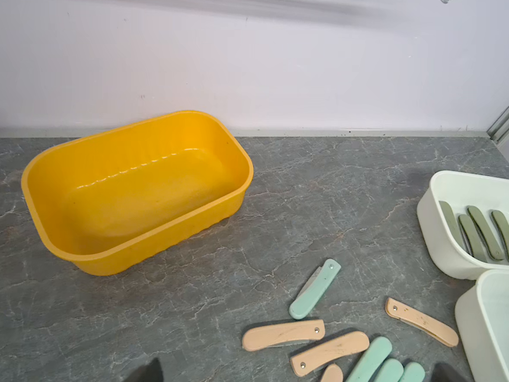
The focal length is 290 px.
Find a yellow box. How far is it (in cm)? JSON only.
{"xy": [123, 191], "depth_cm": 40.9}
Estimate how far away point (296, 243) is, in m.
0.423
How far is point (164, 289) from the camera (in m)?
0.351
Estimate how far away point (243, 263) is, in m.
0.389
